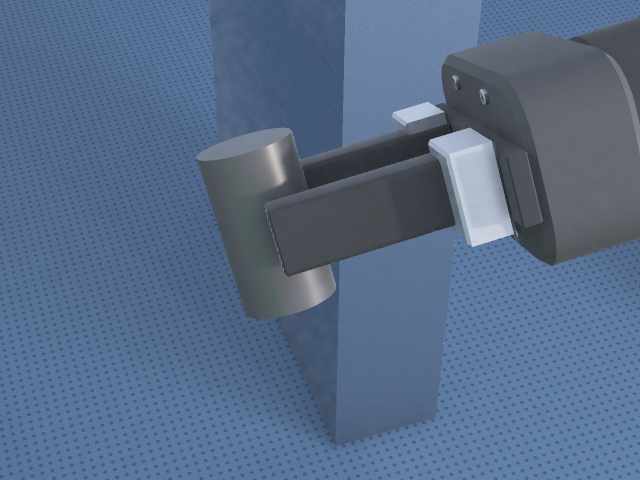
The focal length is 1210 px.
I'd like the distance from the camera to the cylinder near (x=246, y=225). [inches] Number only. 14.1
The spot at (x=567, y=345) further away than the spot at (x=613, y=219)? Yes.
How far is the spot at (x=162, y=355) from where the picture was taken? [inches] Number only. 80.0
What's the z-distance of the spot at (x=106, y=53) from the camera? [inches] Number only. 105.5
